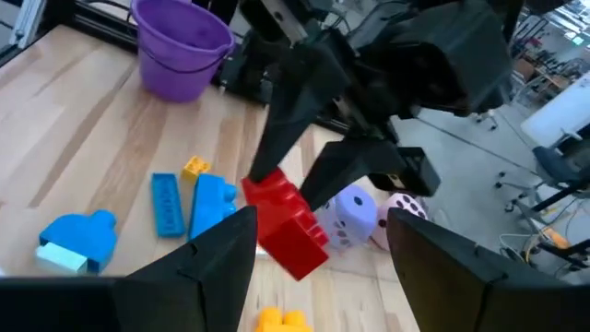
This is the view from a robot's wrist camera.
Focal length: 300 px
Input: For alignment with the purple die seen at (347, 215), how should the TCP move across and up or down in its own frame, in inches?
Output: 2.6 inches to the right, 6.7 inches down
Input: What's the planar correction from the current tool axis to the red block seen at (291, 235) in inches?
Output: 0.5 inches to the left, 0.7 inches down
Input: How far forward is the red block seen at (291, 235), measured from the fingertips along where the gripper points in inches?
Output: 0.7 inches
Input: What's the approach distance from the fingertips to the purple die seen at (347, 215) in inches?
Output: 11.9 inches
